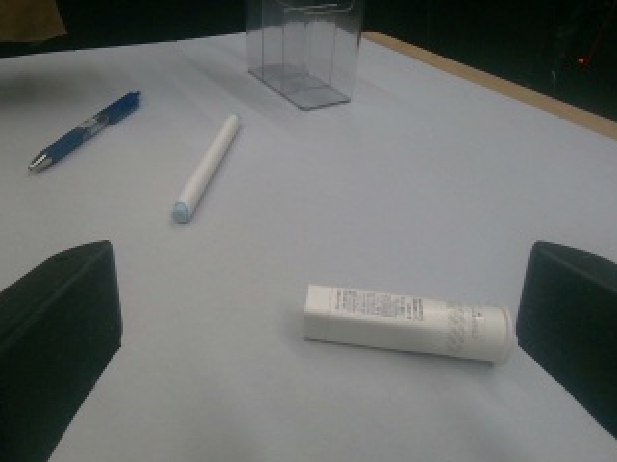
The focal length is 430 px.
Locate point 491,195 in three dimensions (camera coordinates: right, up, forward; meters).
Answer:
(0.128, 0.025, 0.317)

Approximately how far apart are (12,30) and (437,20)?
140.3 cm

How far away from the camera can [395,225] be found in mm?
280

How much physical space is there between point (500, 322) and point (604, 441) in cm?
5.7

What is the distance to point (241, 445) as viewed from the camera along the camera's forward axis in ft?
0.534

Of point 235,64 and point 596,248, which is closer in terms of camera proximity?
point 596,248

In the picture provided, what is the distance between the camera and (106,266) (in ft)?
0.256

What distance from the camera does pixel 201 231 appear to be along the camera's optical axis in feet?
0.853

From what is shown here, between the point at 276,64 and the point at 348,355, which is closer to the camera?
the point at 348,355

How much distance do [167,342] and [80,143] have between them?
21.6 centimetres

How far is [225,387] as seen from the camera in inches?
7.11

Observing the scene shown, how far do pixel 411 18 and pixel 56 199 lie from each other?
1.429 m

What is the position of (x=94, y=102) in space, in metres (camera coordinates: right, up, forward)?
(-0.207, 0.125, 0.398)

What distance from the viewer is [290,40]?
0.396 meters

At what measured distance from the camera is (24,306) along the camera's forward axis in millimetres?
59

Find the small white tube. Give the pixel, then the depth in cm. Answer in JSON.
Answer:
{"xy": [407, 322], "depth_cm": 19.0}

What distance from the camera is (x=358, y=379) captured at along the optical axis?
19.0 cm
